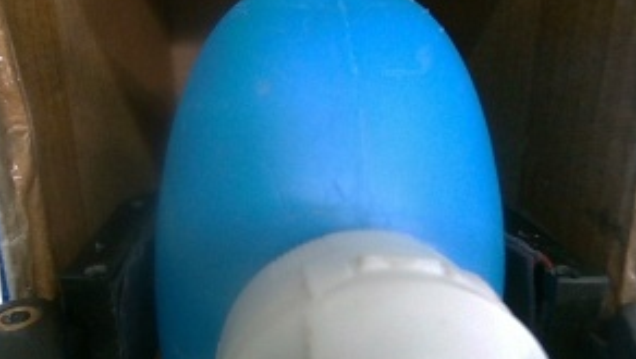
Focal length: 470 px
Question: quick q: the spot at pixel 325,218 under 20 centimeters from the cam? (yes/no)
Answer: Yes.

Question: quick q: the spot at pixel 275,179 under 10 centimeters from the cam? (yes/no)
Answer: Yes.

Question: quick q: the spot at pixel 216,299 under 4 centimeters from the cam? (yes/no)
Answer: No.

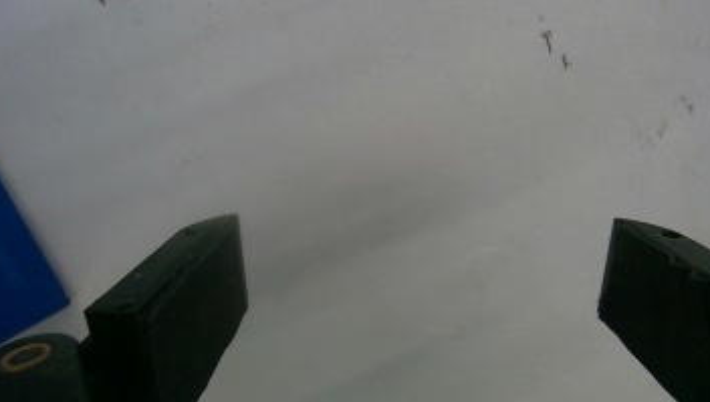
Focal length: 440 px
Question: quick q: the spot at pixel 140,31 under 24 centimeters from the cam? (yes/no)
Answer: Yes.

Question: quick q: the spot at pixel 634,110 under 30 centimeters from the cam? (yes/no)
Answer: Yes.

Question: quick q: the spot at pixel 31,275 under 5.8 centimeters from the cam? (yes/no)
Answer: No.

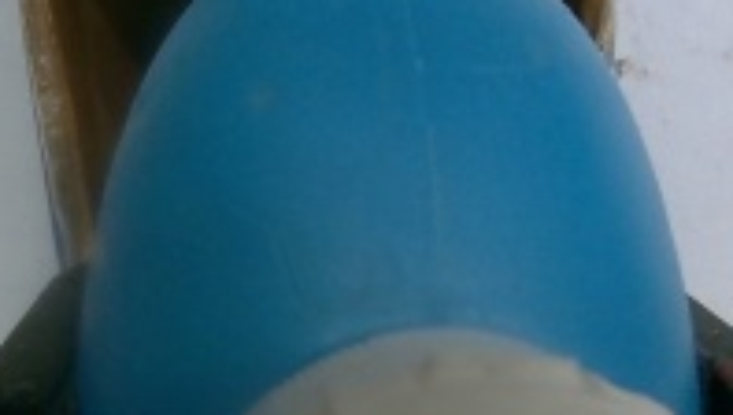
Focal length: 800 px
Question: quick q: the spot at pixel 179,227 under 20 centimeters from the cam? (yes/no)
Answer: Yes.

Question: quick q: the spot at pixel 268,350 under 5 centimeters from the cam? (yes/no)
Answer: No.

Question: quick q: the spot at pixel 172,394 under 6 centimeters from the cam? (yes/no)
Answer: No.

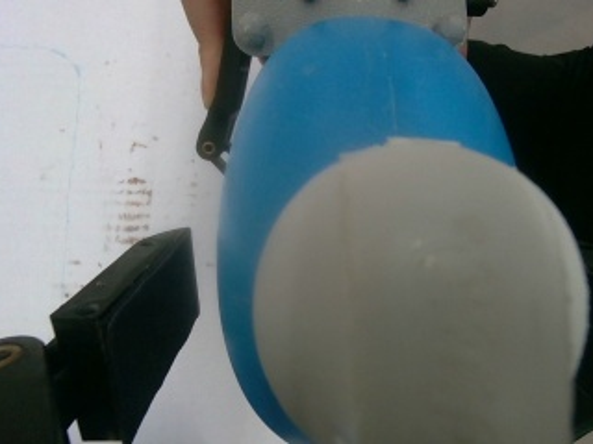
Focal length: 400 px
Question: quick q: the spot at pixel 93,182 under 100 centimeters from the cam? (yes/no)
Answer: Yes.

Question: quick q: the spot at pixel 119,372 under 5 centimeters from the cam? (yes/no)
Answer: No.

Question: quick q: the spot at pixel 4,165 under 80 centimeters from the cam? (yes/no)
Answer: Yes.

